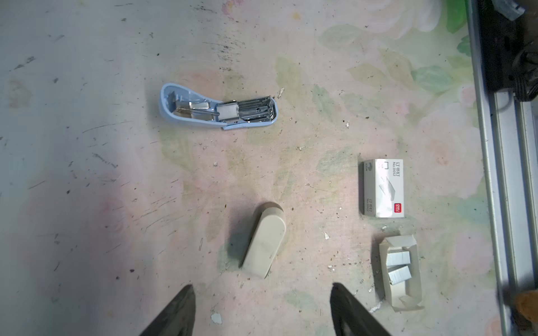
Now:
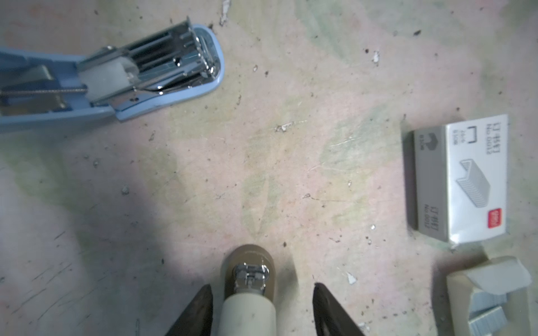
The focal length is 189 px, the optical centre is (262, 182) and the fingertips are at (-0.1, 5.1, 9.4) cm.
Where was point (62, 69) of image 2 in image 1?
[212, 104]
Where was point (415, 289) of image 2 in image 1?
[362, 250]
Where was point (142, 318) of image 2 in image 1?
[205, 238]
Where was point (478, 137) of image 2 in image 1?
[389, 167]
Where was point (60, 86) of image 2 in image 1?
[211, 111]
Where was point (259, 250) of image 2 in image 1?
[279, 207]
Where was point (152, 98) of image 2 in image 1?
[243, 123]
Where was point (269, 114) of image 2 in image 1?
[294, 141]
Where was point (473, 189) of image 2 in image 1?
[387, 191]
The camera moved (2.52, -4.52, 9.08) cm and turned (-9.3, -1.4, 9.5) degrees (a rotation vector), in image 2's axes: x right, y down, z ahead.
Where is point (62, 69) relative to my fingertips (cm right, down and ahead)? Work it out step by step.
In image 1: (212, 104)
Lens distortion: small
With the camera's turn undone = (212, 104) rotated by (9.3, 1.4, -9.5) degrees = (197, 76)
Disparity in x = 197 - 62 = 135 px
Pixels from centre = 197 - 262 = -65 px
Depth = (focal length · move right - pixels from centre · move ahead) / disparity = (189 · 2.52 - (-65) · 9.08) / 135 = (476.28 - (-590.2)) / 135 = 1066.48 / 135 = 7.9 cm
Right of the camera ≈ -8.4 cm
Down from the camera ≈ -4.5 cm
From the fingertips = (right, down, depth) - fingertips = (-8.4, -4.5, 7.9) - (-0.1, 5.1, 9.4) = (-8.3, -9.6, -1.5) cm
Between the fingers? no
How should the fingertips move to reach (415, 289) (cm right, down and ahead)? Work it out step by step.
In image 1: (362, 250)
Lens distortion: small
With the camera's turn undone = (362, 250) rotated by (9.3, 1.4, -9.5) degrees = (371, 201)
Disparity in y = 201 - 289 = -88 px
Pixels from centre = 201 - 182 = 19 px
Depth = (focal length · move down - pixels from centre · move ahead) / disparity = (189 · (-4.52) - 19 · 9.08) / (-88) = (-854.28 - 172.52) / (-88) = -1026.8 / (-88) = 11.7 cm
Right of the camera ≈ 9.6 cm
Down from the camera ≈ 6.2 cm
From the fingertips = (right, down, depth) - fingertips = (9.6, 6.2, 11.7) - (-0.1, 5.1, 9.4) = (9.7, 1.1, 2.3) cm
Between the fingers? no
